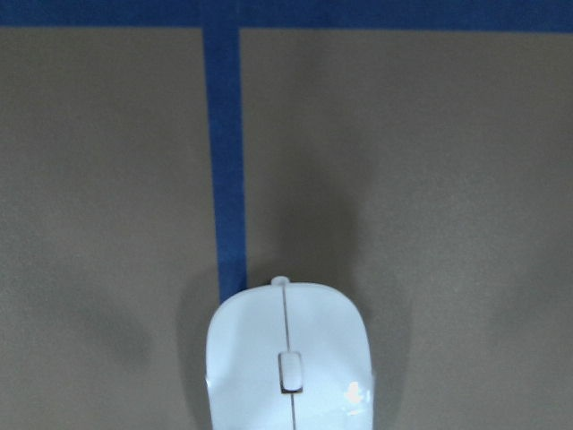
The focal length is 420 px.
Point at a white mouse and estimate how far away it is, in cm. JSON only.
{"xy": [289, 366], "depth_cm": 13.7}
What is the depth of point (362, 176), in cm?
13.4
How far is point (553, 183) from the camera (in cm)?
14.0
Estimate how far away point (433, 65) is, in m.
0.121
